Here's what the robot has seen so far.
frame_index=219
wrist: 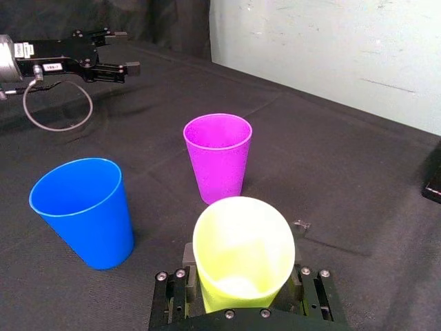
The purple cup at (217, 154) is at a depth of 23 centimetres.
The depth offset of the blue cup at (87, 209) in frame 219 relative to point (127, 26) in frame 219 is -63 centimetres.
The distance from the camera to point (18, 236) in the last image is 26 centimetres.
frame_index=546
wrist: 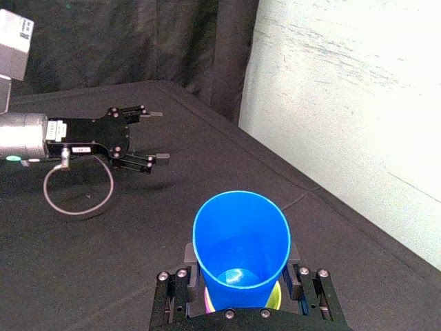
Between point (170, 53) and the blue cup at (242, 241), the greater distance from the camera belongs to point (170, 53).
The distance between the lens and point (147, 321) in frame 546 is 28 centimetres.
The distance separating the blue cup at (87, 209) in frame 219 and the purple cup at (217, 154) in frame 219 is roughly 11 centimetres.
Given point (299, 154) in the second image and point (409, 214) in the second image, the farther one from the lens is point (299, 154) in the second image.
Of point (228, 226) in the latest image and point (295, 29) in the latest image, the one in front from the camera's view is point (228, 226) in the latest image.
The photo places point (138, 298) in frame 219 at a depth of 21 centimetres.
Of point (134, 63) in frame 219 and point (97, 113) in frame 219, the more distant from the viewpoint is point (97, 113) in frame 219.
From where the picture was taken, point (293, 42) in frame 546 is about 77 centimetres away.
